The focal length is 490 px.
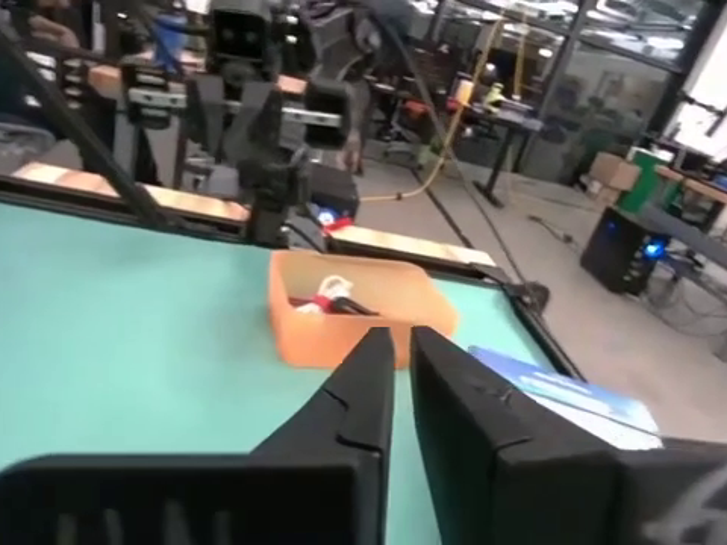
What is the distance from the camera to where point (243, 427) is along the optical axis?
383 millimetres

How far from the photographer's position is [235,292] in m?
0.55

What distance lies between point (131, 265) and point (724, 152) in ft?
12.43

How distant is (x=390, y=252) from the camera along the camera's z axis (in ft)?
2.44

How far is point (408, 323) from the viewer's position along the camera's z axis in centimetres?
46.0

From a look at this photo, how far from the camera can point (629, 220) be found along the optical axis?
10.435 feet

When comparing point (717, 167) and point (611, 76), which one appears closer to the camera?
point (717, 167)

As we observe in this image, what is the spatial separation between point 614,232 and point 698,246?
1.590 feet

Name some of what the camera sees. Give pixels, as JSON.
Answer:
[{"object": "USB-C cables", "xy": [333, 297]}]

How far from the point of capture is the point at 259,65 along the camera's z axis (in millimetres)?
391

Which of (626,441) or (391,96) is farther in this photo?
(391,96)

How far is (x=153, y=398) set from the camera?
15.21 inches

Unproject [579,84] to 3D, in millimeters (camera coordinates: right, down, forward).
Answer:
(2061, -1798, 4658)

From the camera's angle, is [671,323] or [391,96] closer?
[671,323]

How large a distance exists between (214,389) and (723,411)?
252.6 centimetres

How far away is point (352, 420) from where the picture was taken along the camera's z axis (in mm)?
65

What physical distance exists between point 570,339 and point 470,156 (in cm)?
264.6

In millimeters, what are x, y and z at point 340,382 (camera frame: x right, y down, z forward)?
(-4, 17, 76)
